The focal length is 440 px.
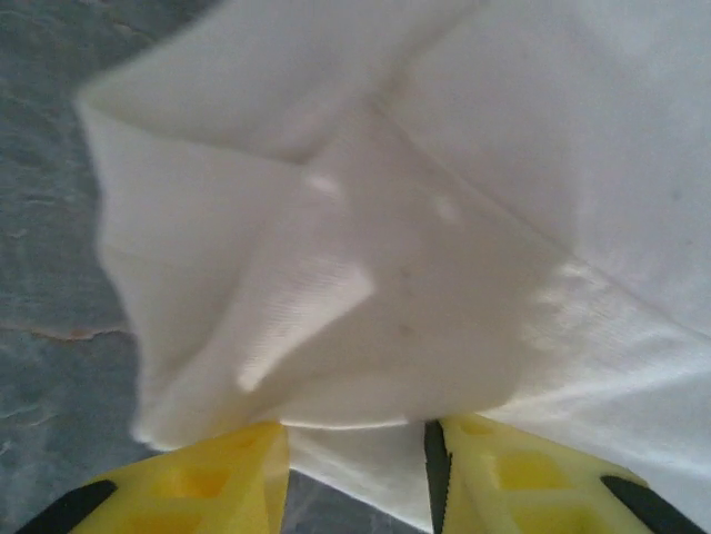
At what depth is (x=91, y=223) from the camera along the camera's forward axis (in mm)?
94

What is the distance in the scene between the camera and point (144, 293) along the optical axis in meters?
0.097

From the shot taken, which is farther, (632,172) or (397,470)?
(397,470)

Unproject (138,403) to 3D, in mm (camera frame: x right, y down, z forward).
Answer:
(-55, 35, 112)

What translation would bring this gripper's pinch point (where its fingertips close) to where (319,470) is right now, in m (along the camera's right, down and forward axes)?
(-0.008, 0.012, 0.006)

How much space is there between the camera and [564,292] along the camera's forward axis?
81 millimetres

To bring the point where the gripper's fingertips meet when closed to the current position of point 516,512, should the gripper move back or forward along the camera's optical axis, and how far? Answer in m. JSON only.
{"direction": "back", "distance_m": 0.036}

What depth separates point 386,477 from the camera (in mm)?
99

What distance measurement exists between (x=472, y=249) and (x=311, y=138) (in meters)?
0.036

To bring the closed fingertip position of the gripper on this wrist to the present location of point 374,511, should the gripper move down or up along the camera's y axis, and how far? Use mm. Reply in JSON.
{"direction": "down", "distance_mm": 29}

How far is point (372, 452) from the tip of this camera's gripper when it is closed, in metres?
0.008

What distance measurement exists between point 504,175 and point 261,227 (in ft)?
0.152

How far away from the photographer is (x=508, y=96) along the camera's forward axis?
0.074 metres

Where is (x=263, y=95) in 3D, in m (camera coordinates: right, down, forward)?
(-0.016, -0.031, 0.079)

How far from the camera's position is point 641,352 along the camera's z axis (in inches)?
3.34

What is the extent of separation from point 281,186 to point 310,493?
82mm

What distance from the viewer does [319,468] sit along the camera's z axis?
0.327 feet

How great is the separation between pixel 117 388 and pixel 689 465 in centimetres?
13.7

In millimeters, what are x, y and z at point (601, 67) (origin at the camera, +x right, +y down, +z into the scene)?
(41, -33, 71)

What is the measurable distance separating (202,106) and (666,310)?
96 mm

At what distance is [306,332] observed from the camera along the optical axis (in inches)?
3.42

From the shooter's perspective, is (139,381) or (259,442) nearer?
(259,442)

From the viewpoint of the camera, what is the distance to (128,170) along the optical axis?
0.088 meters

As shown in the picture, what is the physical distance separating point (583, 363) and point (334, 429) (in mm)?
53
